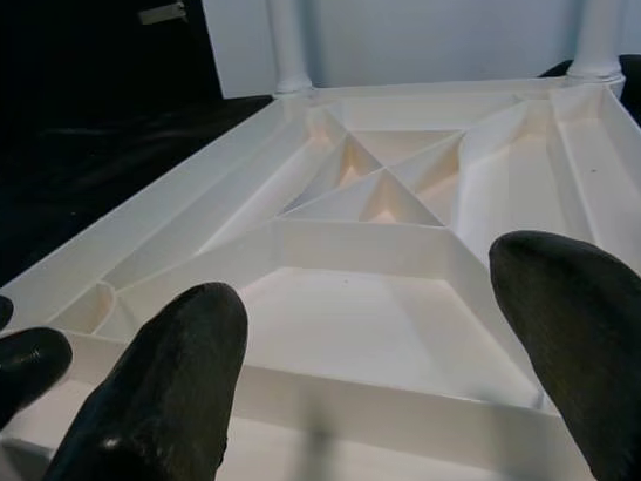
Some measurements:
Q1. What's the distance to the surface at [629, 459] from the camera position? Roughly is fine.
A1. ~64 mm

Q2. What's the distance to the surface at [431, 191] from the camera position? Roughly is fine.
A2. ~378 mm

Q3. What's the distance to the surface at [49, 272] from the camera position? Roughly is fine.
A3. ~269 mm

